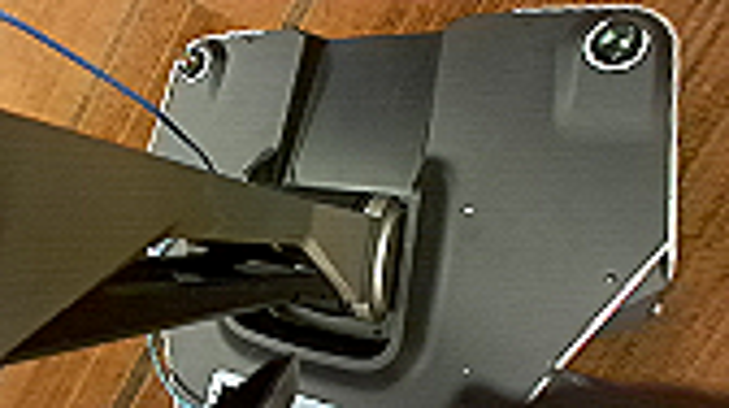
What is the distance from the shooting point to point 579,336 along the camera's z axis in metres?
0.35

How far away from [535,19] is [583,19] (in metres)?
0.04

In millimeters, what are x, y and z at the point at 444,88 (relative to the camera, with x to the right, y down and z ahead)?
(90, -128, 436)

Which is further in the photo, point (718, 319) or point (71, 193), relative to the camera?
point (718, 319)

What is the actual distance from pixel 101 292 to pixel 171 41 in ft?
3.35

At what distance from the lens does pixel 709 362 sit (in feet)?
1.75

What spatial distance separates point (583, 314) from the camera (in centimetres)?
35.4

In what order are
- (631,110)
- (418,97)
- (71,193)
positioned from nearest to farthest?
(71,193) < (631,110) < (418,97)

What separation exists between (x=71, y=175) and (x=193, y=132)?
1.490 feet

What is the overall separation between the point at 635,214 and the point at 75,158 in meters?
0.41

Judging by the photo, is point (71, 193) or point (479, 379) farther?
point (479, 379)

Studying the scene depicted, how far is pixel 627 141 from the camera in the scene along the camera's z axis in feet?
1.21

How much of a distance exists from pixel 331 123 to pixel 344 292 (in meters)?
0.25

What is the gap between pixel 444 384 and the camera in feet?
1.23

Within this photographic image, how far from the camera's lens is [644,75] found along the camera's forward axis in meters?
0.37

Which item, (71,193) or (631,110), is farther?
(631,110)

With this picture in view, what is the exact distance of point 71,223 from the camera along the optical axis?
0.14 m

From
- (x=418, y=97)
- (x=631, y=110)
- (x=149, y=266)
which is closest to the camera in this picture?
(x=149, y=266)

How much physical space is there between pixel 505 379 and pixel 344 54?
43.9cm

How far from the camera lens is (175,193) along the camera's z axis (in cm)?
18.6

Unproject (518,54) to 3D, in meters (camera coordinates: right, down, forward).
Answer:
(0.163, -0.158, 0.412)

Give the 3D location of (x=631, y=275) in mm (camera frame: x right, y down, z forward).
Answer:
(238, 64, 348)

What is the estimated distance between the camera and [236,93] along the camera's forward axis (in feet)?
1.81
